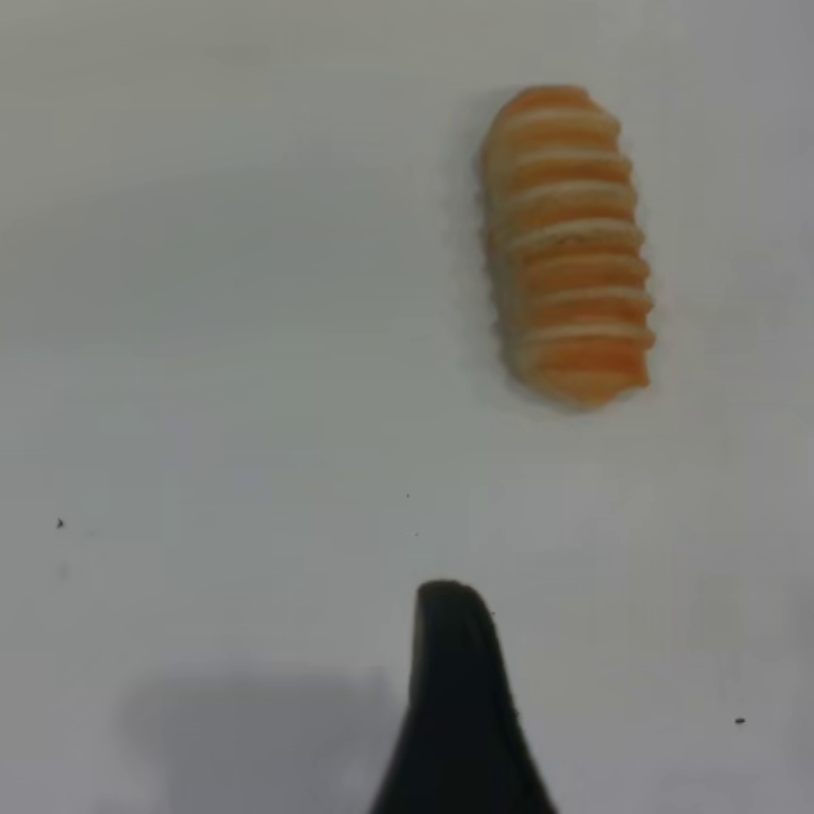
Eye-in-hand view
the bread at 563,236 est. width: 2.6 inches
physical length of the bread at 563,236: 5.9 inches
